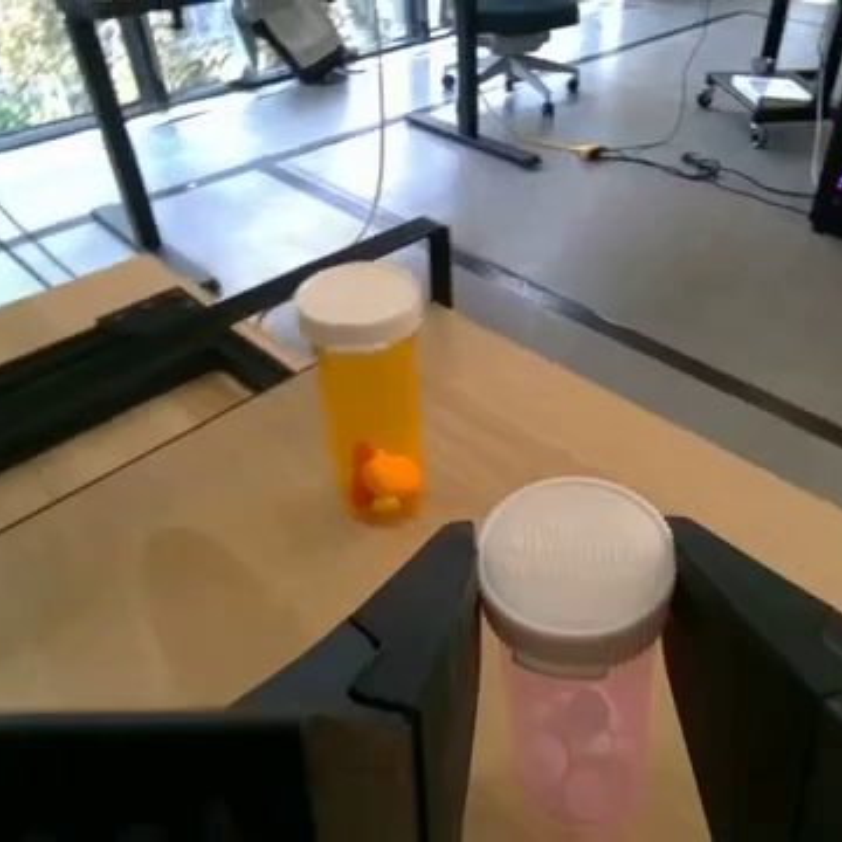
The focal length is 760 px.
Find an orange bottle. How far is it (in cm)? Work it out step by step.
Position in the image: (370, 410)
Endpoints: (320, 405), (418, 381)
Size in pixels = sqrt((418 - 320)^2 + (405 - 381)^2) = 101 px
Real size ≈ 2.3 cm
Distance from the camera = focal length * real size / size in pixels = 760 * 2.3 / 101 = 17.3 cm
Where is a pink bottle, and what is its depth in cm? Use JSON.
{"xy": [574, 644], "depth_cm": 8.6}
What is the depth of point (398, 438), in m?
0.184
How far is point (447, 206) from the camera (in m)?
2.670
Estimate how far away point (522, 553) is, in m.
0.093
